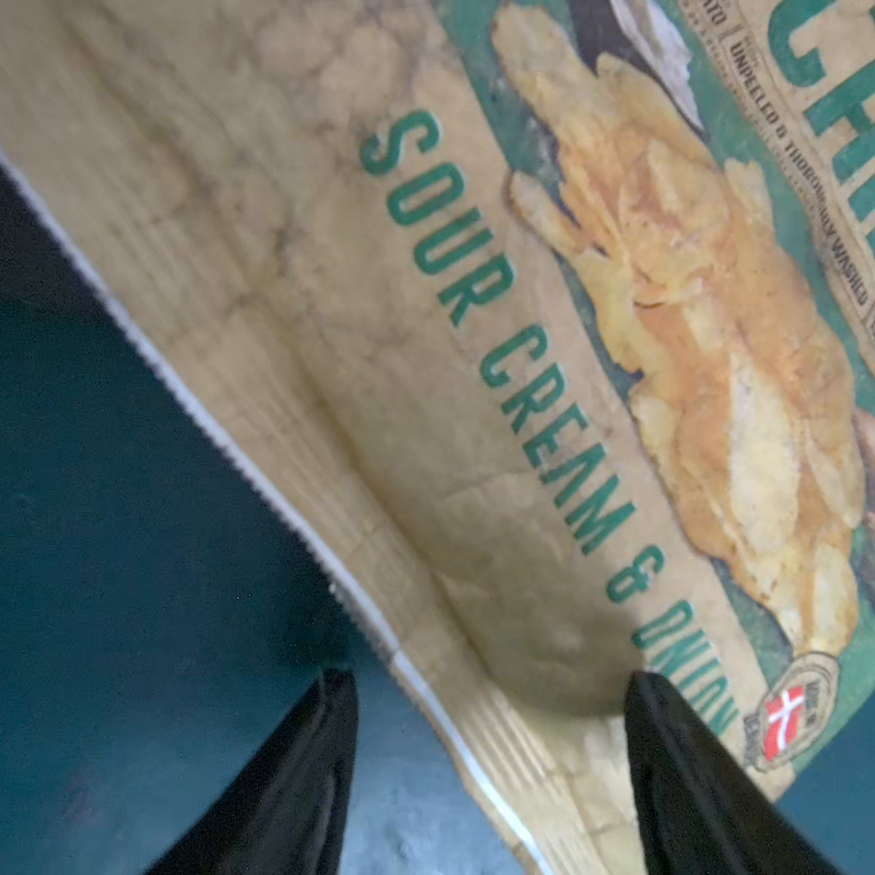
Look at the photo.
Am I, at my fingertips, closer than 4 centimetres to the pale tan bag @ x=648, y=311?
No
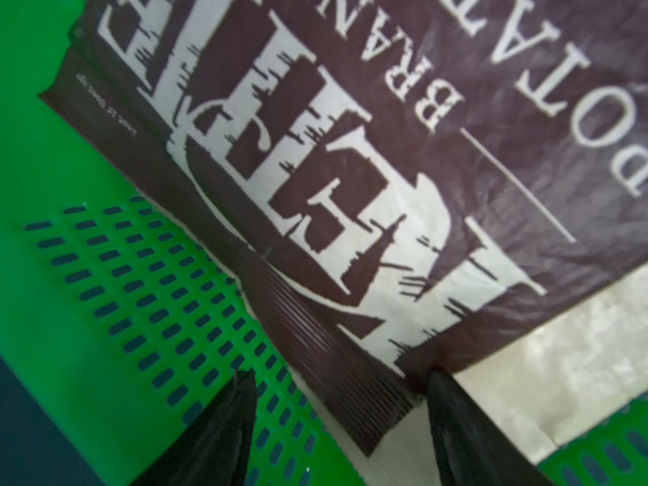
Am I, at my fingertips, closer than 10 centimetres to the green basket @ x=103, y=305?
Yes
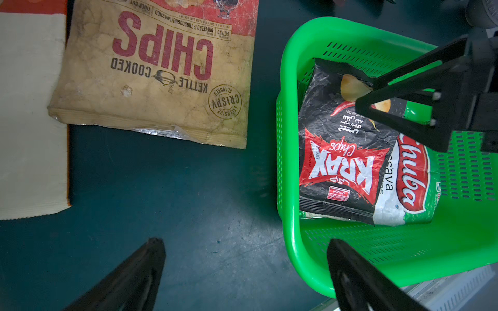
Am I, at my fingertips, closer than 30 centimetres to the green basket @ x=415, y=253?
Yes
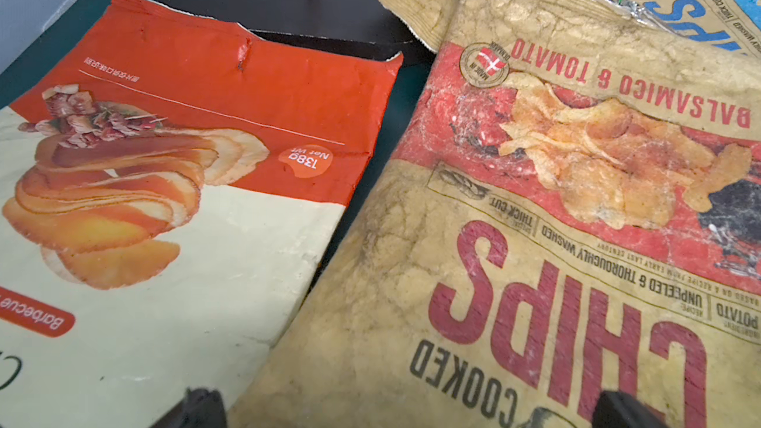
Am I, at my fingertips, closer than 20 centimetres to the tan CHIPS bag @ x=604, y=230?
Yes
